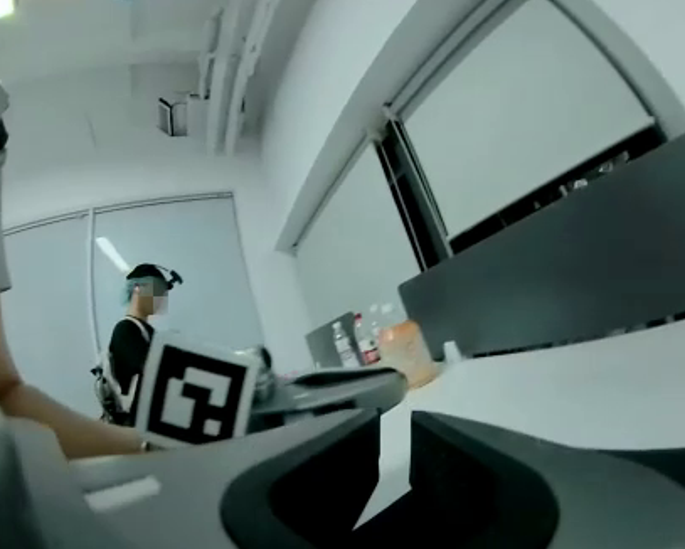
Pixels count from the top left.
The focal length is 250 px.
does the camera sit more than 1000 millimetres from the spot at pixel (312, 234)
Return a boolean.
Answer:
True
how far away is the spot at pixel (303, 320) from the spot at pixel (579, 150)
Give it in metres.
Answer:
Around 1.936 metres.
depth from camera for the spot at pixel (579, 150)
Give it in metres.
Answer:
Around 0.423 metres.
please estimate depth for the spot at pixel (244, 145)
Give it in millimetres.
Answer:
Around 2295 millimetres.
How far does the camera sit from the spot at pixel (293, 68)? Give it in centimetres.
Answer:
Around 143.0 centimetres.
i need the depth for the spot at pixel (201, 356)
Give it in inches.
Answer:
Around 5.4 inches.
